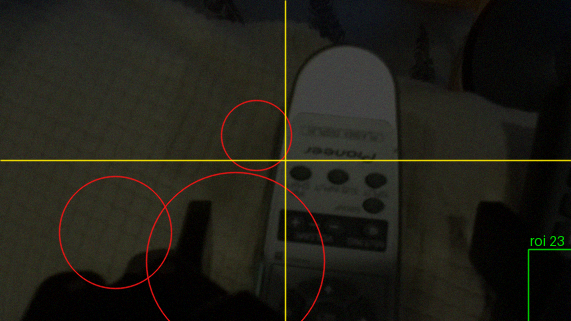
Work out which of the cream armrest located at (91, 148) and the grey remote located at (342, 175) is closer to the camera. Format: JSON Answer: {"result": "grey remote"}
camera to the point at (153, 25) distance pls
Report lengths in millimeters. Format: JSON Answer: {"result_mm": 229}
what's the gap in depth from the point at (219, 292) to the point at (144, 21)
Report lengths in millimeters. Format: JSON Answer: {"result_mm": 123}
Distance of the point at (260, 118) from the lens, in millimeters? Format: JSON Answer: {"result_mm": 207}
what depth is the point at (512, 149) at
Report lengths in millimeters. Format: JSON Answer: {"result_mm": 224}
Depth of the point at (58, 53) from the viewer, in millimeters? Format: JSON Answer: {"result_mm": 211}
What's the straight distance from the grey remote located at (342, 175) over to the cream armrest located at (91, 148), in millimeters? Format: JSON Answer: {"result_mm": 102}
